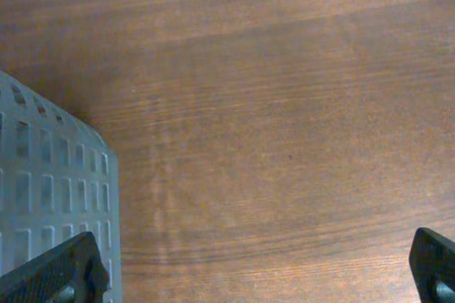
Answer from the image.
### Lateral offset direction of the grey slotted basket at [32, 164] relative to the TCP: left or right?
Left.

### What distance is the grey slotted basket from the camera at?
21.7 cm.

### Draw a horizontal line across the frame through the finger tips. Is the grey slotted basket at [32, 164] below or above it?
Above.

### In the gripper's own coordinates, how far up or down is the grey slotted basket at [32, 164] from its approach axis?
4.1 cm down.

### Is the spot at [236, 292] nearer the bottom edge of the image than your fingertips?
Yes.

